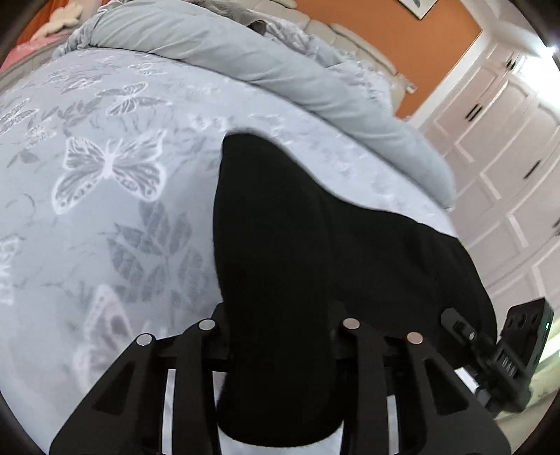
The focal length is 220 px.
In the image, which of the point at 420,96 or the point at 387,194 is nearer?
the point at 387,194

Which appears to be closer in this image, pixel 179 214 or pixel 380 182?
pixel 179 214

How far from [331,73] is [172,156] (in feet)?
2.050

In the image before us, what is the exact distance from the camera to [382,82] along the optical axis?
1.018 m

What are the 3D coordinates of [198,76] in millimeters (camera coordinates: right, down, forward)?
(-194, -367, 404)

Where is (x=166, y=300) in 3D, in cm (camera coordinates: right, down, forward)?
(-8.5, 5.5, 14.1)

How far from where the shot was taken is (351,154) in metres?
0.495

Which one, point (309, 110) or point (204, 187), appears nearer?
point (204, 187)

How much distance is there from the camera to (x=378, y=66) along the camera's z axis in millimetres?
1108

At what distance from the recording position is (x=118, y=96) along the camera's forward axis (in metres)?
0.240

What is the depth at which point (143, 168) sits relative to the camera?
19.4cm

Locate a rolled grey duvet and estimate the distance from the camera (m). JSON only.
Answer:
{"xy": [245, 52], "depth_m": 0.455}

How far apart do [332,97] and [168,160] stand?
52.6 centimetres

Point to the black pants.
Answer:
(297, 227)

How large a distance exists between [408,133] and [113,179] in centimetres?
85.6

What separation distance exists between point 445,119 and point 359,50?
3.542 ft

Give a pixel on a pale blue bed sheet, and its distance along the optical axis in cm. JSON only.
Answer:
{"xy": [105, 167], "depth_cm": 16.9}

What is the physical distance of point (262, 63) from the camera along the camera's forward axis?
47.7 centimetres

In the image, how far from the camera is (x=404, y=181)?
63.7 centimetres

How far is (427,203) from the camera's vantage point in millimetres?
660
